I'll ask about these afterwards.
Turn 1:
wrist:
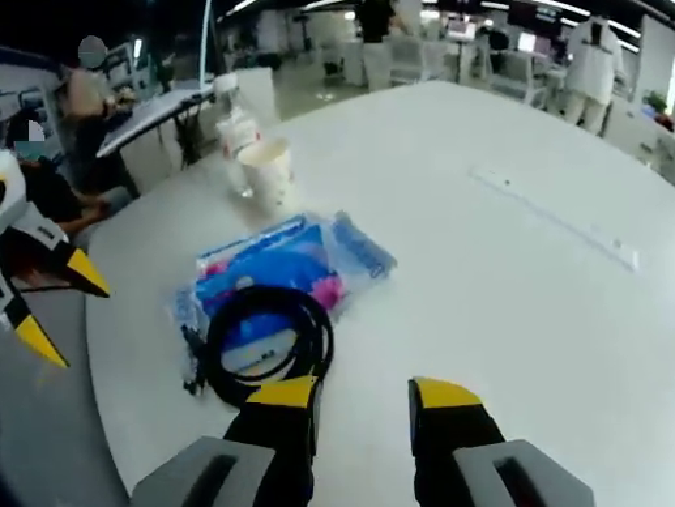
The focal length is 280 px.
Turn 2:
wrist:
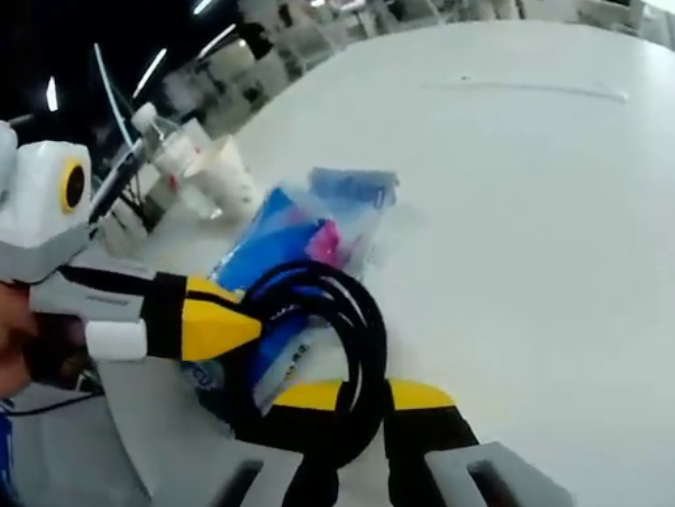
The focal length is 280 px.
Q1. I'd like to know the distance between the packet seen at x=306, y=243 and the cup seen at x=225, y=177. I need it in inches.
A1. 5.3 inches

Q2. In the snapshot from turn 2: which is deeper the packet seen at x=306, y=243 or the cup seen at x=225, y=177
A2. The cup

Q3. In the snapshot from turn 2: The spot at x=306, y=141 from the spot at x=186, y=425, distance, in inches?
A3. 13.9 inches

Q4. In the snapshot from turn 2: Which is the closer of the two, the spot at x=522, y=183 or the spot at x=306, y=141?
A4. The spot at x=522, y=183

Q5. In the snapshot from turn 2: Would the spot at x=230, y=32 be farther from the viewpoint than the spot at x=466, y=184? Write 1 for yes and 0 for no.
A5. 1

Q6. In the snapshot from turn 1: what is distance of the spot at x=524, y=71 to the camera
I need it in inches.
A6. 60.4 inches

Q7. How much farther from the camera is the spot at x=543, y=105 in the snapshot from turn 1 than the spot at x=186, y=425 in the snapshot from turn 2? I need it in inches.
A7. 65.9 inches

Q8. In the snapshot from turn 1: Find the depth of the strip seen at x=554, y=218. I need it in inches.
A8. 11.2 inches

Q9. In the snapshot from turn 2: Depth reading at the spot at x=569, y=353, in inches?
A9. 3.6 inches

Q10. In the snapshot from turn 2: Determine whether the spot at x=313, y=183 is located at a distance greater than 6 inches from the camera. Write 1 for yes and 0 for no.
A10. 1

